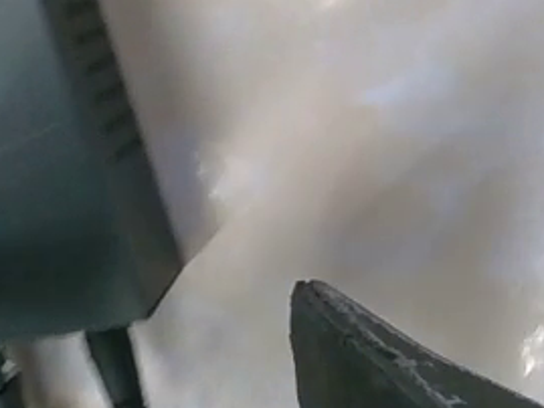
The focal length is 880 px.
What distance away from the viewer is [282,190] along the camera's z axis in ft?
0.504

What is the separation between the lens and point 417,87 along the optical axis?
14.5 cm

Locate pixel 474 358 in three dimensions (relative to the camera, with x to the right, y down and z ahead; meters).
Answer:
(0.033, 0.026, 0.158)

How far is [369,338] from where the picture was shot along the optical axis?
118mm

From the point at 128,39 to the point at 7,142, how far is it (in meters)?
0.031

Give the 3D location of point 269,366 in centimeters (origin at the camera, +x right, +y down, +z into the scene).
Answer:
(-0.1, 3.0, 16.4)

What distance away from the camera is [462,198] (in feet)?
0.492

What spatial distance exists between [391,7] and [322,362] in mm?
56

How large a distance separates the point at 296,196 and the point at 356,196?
1.0cm

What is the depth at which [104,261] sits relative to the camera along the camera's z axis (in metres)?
0.135

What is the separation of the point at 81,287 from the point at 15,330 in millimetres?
15

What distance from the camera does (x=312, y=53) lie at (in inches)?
5.74

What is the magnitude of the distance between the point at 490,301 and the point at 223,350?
1.85 inches

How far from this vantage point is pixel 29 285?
13.8 centimetres

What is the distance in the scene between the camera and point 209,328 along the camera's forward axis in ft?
0.538

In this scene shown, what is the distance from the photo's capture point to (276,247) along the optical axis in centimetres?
15.7

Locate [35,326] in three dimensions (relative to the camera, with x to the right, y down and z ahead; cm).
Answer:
(-3.9, 2.0, 14.0)
